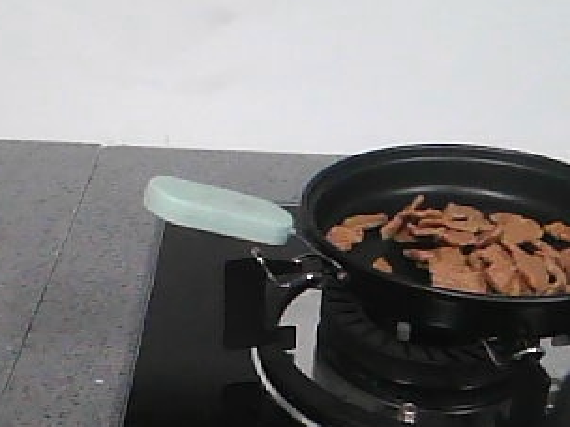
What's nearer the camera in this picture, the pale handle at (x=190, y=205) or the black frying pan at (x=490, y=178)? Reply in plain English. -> In the comparison between the pale handle at (x=190, y=205) and the black frying pan at (x=490, y=178), the closer to the camera is the pale handle.
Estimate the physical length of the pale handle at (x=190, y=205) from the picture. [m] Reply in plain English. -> The maximum extent of the pale handle at (x=190, y=205) is roughly 0.062 m.
